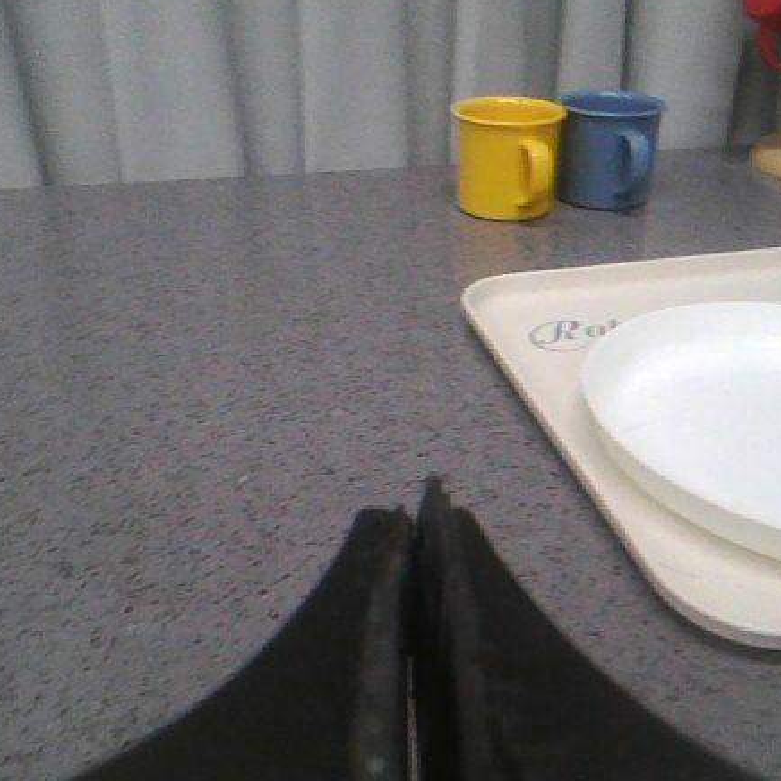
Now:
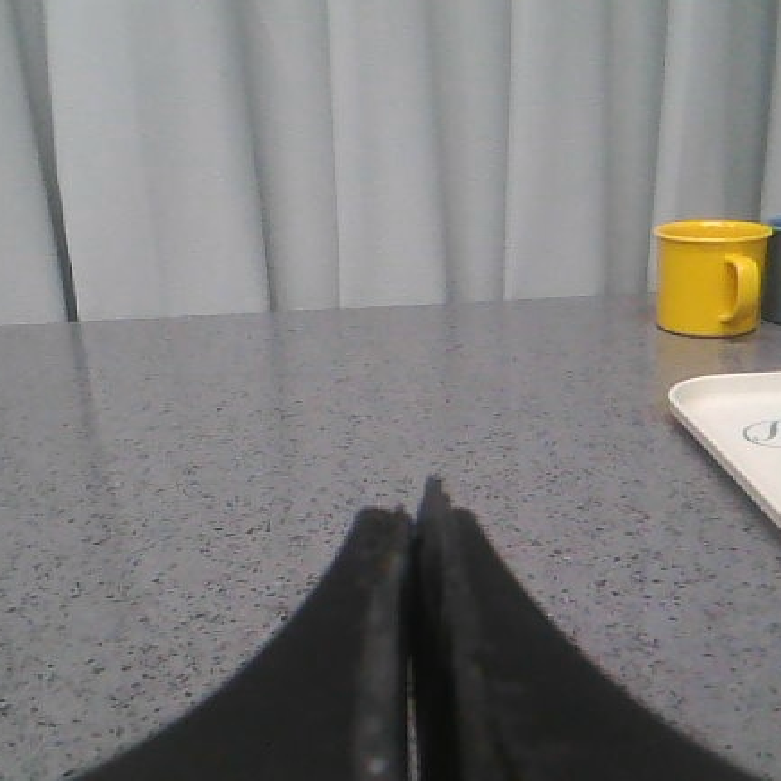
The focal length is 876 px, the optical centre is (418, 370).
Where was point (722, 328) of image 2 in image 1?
[519, 212]
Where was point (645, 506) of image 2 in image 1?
[437, 423]
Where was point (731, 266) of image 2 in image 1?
[525, 151]
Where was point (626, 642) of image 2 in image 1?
hidden
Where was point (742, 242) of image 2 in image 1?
[535, 126]
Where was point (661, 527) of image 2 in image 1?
[451, 445]
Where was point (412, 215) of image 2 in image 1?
[200, 80]
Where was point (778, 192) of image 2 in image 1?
[575, 62]
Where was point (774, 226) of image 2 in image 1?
[568, 106]
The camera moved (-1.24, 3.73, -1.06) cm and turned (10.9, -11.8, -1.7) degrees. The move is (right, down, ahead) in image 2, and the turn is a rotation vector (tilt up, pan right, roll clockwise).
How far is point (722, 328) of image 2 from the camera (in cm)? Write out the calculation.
Same point in image 1: (519, 212)
Lens distortion: small
With the camera's turn undone = (519, 212) rotated by (-10.9, 11.8, 1.7) degrees = (709, 383)
Disparity in y = 383 - 328 = 55 px
Pixels from centre = 383 - 370 = 13 px
Depth = (focal length × move down - pixels from centre × move ahead) / disparity = (876 × 3.73 - 13 × (-1.06)) / 55 = (3267.48 - (-13.78)) / 55 = 3281.26 / 55 = 59.7 cm
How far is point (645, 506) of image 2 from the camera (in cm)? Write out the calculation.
Same point in image 1: (437, 423)
Lens distortion: small
With the camera's turn undone = (437, 423) rotated by (-10.9, 11.8, 1.7) degrees = (621, 602)
Disparity in y = 602 - 506 = 96 px
Pixels from centre = 602 - 370 = 232 px
Depth = (focal length × move down - pixels from centre × move ahead) / disparity = (876 × 3.73 - 232 × (-1.06)) / 96 = (3267.48 - (-245.92)) / 96 = 3513.4 / 96 = 36.6 cm
